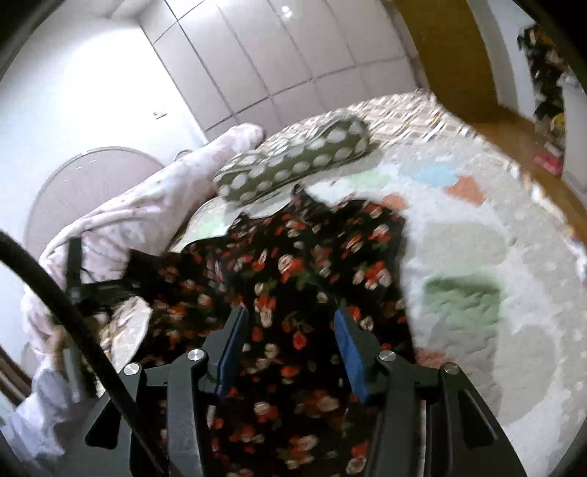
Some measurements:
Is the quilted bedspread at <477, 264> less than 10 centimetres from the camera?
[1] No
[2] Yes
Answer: 1
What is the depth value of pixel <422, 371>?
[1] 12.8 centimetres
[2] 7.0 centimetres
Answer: 2
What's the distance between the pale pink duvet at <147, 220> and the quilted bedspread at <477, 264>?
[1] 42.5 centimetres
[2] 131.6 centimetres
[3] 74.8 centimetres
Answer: 3
